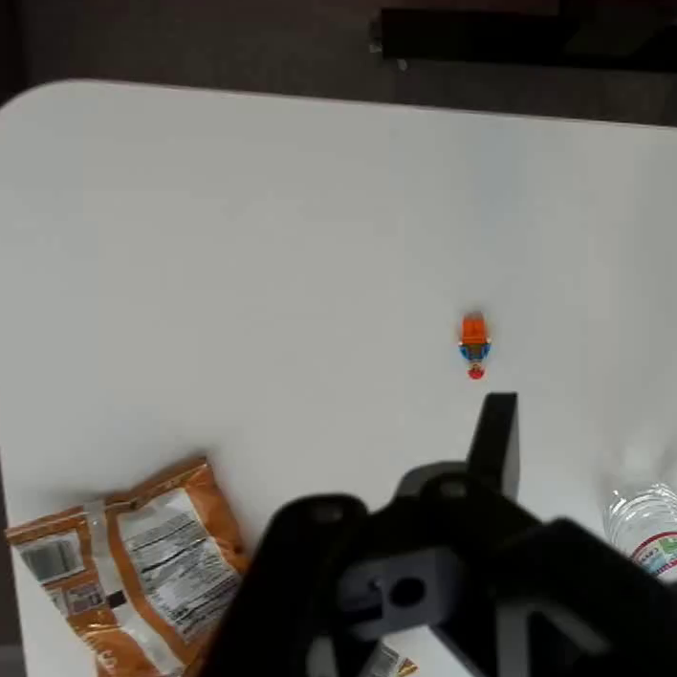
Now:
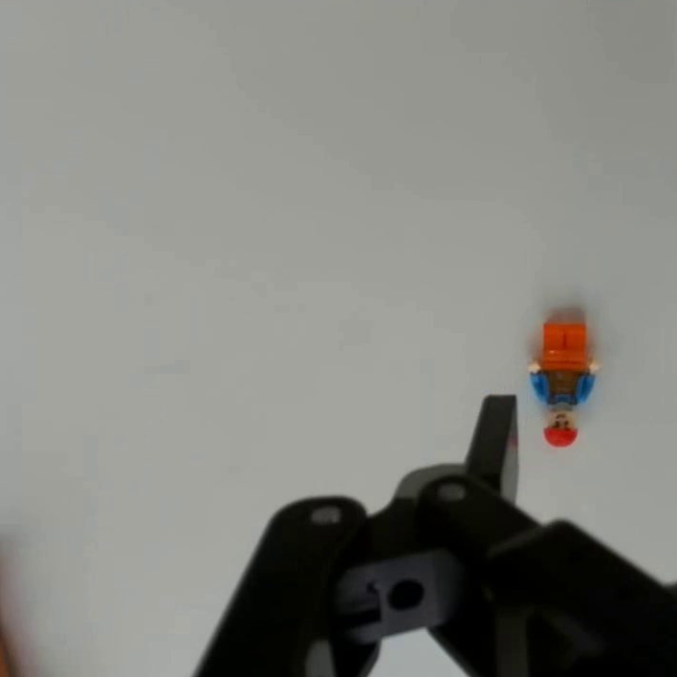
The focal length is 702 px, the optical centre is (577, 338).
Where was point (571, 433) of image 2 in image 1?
[480, 372]
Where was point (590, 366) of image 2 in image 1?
[487, 339]
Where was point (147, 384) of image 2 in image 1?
[271, 370]
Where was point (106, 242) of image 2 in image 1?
[239, 304]
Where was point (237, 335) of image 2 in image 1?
[312, 342]
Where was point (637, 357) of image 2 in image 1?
[512, 331]
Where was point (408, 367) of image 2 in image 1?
[399, 348]
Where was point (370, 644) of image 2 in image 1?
on the gripper
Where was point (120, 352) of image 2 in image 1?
[255, 356]
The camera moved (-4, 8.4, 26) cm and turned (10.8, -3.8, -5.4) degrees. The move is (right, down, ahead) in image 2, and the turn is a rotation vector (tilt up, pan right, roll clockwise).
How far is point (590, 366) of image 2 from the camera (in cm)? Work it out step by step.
Match in image 1: (487, 339)
Lens distortion: small
Without the rotation = (487, 339) rotated by (-10.8, 3.8, 5.4) degrees = (527, 466)
Disparity in y = 466 − 366 = 100 px
Pixels from centre = 466 − 338 = 128 px
Depth = (focal length × move down − pixels from centre × move ahead) ÷ disparity = (702 × 8.4 − 128 × 26) ÷ 100 = (5896.8 − 3328) ÷ 100 = 2568.8 ÷ 100 = 25.7 cm
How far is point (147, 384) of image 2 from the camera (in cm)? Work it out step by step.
Match in image 1: (271, 370)
Lens distortion: small
Without the rotation = (271, 370) rotated by (-10.8, 3.8, 5.4) degrees = (311, 475)
Disparity in x = 311 − 147 = 164 px
Pixels from centre = 311 − 577 = -266 px
Depth = (focal length × move right − pixels from centre × move ahead) ÷ disparity = (702 × (-4) − (-266) × 26) ÷ 164 = (-2808 − (-6916)) ÷ 164 = 4108 ÷ 164 = 25.0 cm
